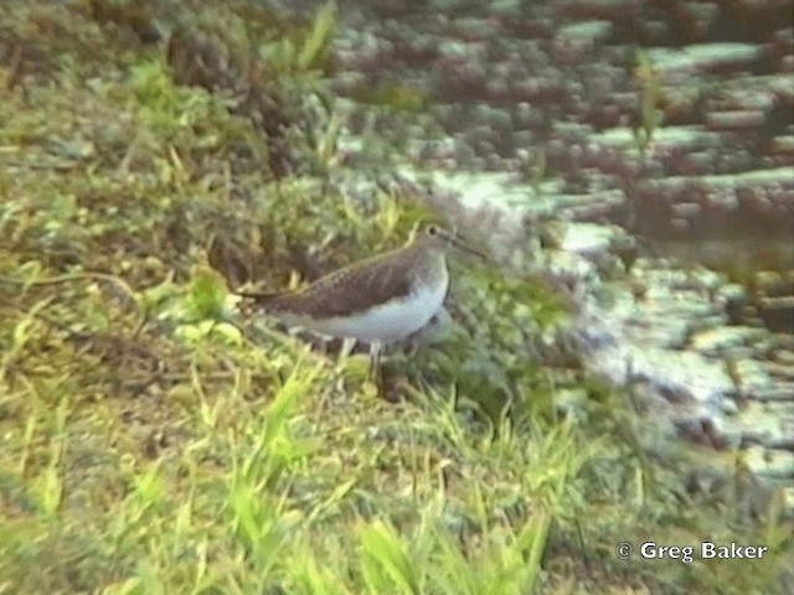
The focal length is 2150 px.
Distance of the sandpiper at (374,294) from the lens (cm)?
175 centimeters.
